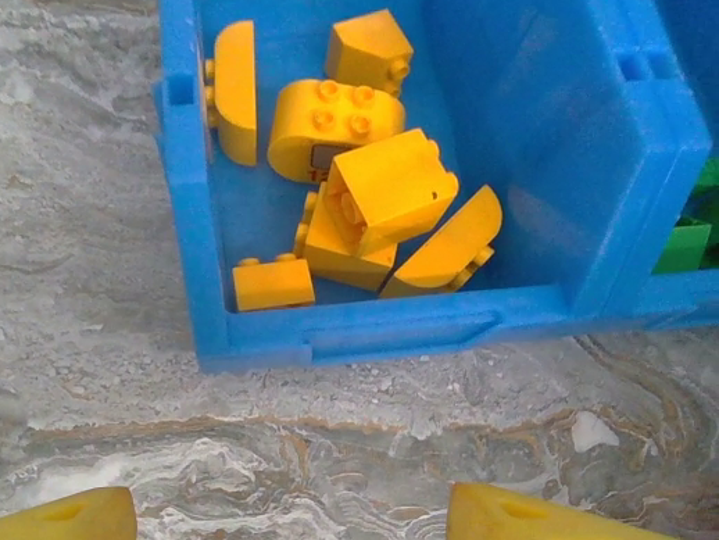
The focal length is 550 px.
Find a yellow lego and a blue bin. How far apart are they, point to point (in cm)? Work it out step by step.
Yellow lego: pixel (368, 52), depth ≈ 26.6 cm
Blue bin: pixel (550, 93), depth ≈ 20.3 cm
Gap in the image plane ≈ 7.4 cm
Depth gap = 26.6 − 20.3 = 6.3 cm
Distance = √(gap in the image plane² + depth gap²) = √(7.4² + 6.3²) = 9.7 cm
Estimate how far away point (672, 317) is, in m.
0.220
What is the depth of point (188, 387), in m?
0.243
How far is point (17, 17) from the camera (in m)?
0.304
